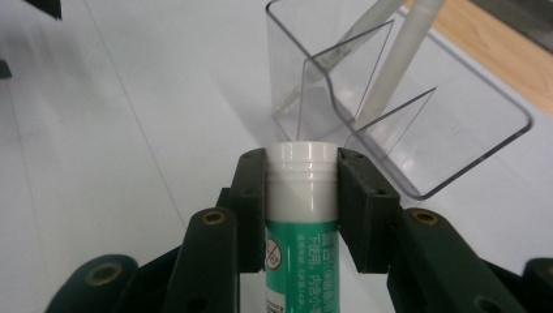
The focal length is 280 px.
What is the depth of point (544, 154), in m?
0.220
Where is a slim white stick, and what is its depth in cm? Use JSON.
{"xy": [418, 24], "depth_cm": 13.2}
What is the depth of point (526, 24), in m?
1.194
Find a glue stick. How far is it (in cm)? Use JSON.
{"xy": [301, 270], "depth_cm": 7.1}
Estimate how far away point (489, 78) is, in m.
0.258
